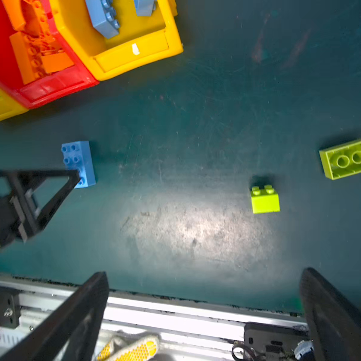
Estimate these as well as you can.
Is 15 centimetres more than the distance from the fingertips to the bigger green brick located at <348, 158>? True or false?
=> False.
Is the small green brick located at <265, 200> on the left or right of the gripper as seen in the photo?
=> Right.
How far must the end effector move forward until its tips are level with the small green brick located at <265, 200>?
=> ~13.9 centimetres.
